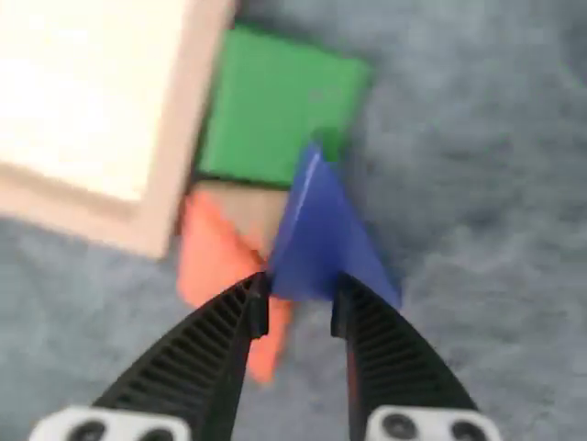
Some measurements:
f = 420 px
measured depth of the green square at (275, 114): 10.9 centimeters.
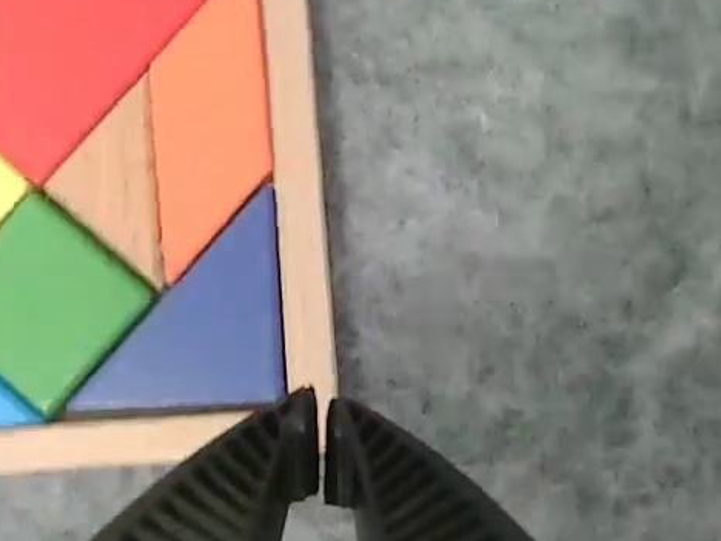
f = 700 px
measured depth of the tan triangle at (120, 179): 15.6 centimeters.
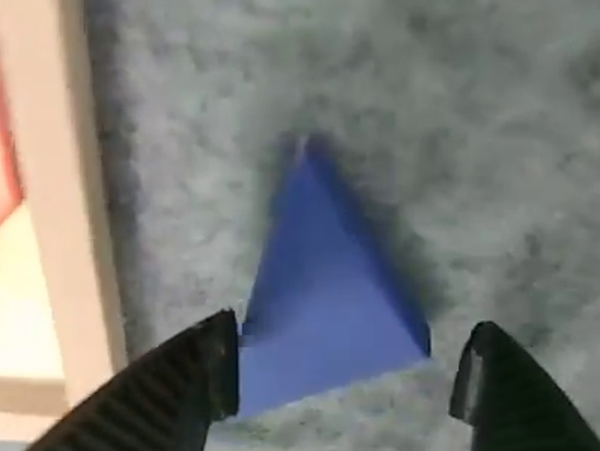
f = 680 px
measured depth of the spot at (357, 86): 10.4 centimeters.
